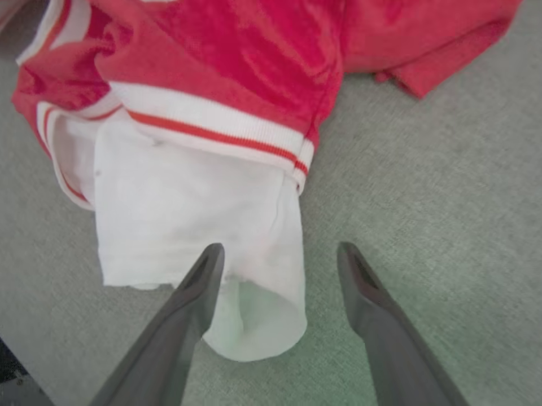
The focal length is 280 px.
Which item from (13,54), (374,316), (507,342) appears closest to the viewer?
(374,316)

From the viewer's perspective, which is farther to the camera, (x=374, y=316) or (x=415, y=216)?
(x=415, y=216)

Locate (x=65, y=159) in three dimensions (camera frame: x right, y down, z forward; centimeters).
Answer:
(-9.9, -2.1, 13.6)

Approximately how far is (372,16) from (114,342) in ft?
0.633

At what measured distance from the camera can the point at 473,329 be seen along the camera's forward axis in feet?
0.373

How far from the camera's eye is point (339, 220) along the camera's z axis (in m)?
0.131

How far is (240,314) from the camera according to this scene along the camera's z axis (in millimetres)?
116

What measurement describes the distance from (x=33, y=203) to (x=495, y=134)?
0.835 feet

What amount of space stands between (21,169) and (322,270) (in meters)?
0.189

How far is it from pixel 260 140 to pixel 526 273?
130 mm

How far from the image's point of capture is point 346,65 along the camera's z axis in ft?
0.421

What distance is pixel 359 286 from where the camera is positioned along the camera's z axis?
82mm

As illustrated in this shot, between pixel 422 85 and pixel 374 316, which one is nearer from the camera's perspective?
pixel 374 316

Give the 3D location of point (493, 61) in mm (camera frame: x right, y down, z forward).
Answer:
(118, -75, 147)

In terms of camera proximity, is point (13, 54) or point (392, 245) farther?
point (13, 54)

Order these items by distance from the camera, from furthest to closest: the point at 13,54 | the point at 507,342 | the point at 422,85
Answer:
the point at 13,54 → the point at 422,85 → the point at 507,342

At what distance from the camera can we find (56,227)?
0.158 metres

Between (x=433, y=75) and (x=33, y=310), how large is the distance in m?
0.247

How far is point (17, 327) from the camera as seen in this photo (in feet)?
0.505

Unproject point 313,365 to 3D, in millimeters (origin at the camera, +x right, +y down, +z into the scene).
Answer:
(19, 73, 119)

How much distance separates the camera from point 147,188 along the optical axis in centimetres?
11.6

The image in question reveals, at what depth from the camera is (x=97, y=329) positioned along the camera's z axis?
0.467ft

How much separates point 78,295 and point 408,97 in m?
0.203
